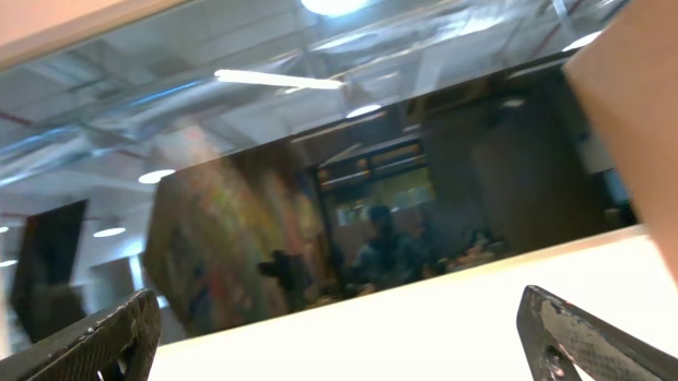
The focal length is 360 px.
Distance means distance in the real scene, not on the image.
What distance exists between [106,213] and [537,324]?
3.549 ft

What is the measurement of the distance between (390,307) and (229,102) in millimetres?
2096

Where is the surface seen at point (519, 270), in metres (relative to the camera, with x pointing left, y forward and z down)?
(-0.387, 0.759, 0.170)

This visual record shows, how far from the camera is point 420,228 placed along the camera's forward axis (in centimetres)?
95.1

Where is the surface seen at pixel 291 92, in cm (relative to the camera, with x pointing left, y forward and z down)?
(33.2, 247.3, -68.8)

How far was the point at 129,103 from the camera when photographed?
2508 millimetres

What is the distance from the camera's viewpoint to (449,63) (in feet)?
7.83

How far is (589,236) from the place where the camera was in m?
0.84

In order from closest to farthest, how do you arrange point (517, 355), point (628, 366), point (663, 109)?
1. point (628, 366)
2. point (663, 109)
3. point (517, 355)

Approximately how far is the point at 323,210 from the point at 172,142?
192.2cm

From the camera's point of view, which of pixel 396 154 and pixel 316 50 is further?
pixel 316 50

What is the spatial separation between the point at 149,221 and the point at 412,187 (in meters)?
0.71

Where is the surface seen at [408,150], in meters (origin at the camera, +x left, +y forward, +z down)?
(-0.193, 0.988, -0.113)

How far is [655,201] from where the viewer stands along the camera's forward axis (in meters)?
0.67

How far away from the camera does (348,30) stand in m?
2.48

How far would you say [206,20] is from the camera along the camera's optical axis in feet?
7.27

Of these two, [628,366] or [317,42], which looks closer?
[628,366]

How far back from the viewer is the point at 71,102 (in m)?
2.37

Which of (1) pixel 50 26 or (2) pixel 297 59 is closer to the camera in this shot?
(1) pixel 50 26

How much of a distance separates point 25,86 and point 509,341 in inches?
115.80

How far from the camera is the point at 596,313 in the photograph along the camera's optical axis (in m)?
0.72

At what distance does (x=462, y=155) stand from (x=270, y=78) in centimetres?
185.6

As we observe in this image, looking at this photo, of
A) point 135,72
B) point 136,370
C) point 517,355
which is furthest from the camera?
point 135,72
